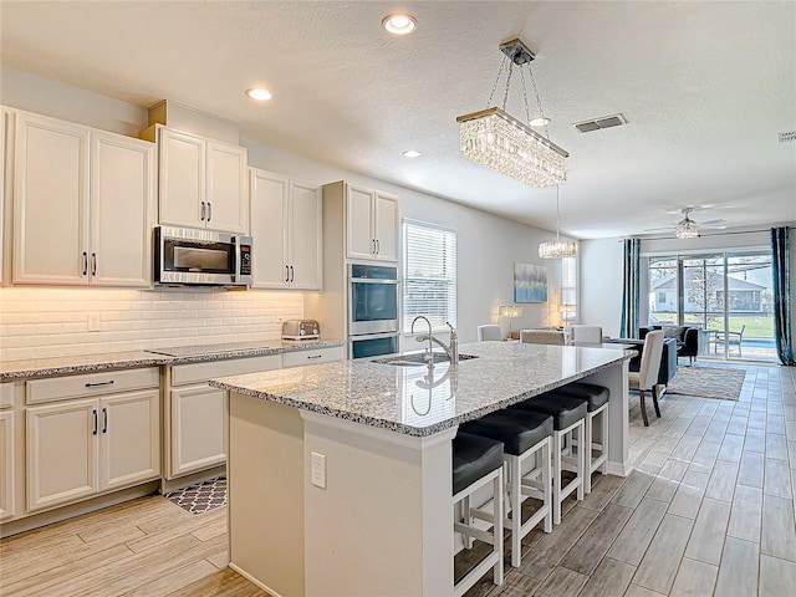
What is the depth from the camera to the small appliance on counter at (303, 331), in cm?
434.0
